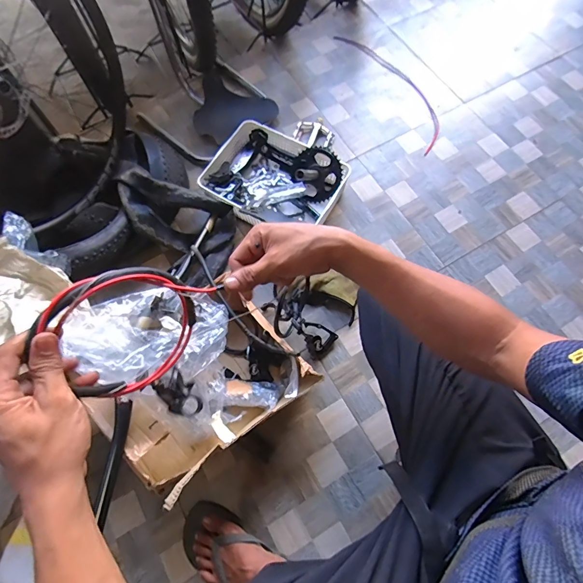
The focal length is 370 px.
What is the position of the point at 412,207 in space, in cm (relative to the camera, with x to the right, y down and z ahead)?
(32.5, -22.4, 98.5)

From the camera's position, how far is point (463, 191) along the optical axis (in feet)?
3.31

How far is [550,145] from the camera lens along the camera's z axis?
105.8cm

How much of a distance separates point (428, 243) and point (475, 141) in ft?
1.25

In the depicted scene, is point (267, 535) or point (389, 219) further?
point (389, 219)

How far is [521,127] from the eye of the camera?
1088mm

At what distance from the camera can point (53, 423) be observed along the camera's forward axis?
0.29 m

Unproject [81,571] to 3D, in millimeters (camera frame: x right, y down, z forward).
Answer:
(-149, 199, 262)

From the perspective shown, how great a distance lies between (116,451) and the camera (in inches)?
23.51

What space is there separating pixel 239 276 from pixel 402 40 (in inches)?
47.14

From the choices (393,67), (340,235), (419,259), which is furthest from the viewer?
(393,67)

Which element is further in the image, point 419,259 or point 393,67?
point 393,67

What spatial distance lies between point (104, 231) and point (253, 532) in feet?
2.33

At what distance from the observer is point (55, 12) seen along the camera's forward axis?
2.540 feet

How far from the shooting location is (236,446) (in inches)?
30.26

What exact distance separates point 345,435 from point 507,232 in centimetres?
66.5

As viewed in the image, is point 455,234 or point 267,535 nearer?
point 267,535

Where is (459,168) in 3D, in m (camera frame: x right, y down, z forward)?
(0.470, -0.344, 1.033)

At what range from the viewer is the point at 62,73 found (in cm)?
126.5

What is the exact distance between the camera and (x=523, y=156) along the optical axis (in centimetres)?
105.0

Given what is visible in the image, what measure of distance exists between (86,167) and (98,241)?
23.9 centimetres

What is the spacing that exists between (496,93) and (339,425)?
109.9 centimetres

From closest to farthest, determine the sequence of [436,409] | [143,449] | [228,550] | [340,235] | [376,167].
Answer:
[340,235] < [436,409] < [143,449] < [228,550] < [376,167]
